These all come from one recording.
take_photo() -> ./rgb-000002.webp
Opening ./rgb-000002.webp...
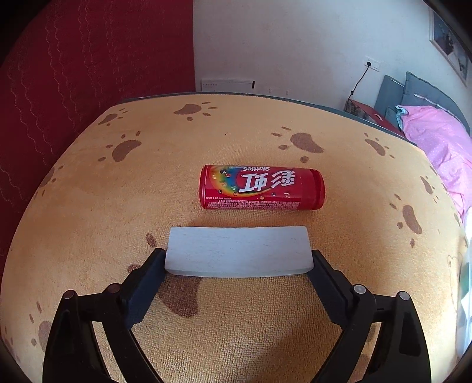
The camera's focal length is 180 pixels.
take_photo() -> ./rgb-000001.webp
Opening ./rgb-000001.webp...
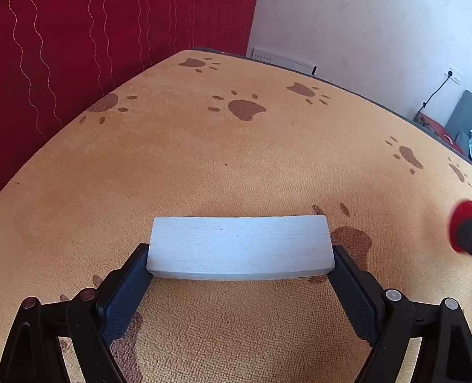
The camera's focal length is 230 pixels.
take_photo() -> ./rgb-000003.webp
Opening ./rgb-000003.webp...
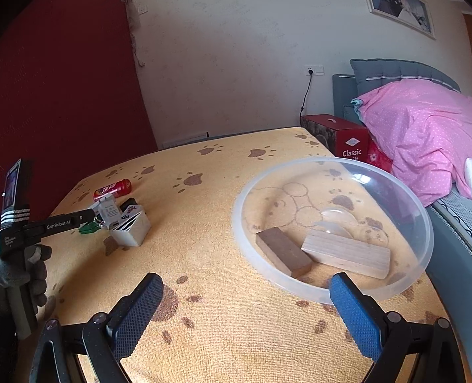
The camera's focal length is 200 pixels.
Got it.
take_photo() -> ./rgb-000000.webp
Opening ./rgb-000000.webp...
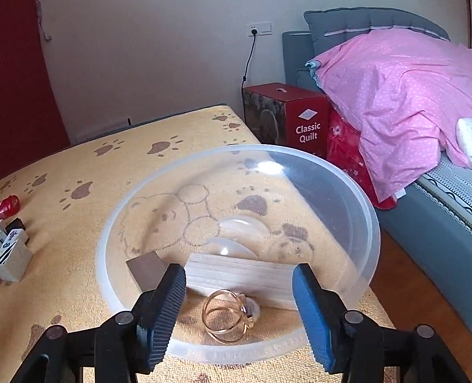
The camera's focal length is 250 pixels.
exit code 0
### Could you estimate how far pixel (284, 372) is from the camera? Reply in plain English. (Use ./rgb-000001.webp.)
Pixel (284, 372) lies at roughly 9.0 cm from the camera.

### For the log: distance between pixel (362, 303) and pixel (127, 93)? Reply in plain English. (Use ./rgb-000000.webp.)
From pixel (362, 303) to pixel (127, 93) it is 165.5 cm.

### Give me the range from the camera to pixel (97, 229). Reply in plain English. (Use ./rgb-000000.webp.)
Pixel (97, 229) is at a depth of 25.1 cm.

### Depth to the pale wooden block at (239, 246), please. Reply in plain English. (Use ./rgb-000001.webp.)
Looking through the camera, the pale wooden block at (239, 246) is about 10.7 cm away.

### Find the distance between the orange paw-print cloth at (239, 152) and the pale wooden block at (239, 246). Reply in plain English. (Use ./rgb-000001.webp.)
A straight line from the orange paw-print cloth at (239, 152) to the pale wooden block at (239, 246) would be 10.0 cm long.

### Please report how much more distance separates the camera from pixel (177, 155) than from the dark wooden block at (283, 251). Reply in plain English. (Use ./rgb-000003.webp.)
Depth-wise, pixel (177, 155) exceeds the dark wooden block at (283, 251) by 32.1 cm.

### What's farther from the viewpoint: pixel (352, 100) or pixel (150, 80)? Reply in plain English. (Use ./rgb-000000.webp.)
Between pixel (352, 100) and pixel (150, 80), the object deeper in the scene is pixel (150, 80).

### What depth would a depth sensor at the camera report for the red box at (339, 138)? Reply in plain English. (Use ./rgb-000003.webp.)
In camera coordinates, the red box at (339, 138) has a depth of 111.1 cm.

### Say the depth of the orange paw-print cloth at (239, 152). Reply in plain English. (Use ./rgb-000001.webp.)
Looking through the camera, the orange paw-print cloth at (239, 152) is about 18.9 cm away.

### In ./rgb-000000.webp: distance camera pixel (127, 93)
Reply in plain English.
From the lens, pixel (127, 93) is about 142.7 cm away.

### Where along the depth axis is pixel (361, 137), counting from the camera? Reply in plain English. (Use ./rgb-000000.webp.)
The distance between the lens and pixel (361, 137) is 104.4 cm.

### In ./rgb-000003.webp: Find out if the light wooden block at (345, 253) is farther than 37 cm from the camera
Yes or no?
no

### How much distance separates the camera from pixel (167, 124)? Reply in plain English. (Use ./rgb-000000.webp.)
The camera sees pixel (167, 124) at a depth of 48.0 cm.

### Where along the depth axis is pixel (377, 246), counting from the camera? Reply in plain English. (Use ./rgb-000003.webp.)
By my estimate, pixel (377, 246) is 16.0 cm from the camera.

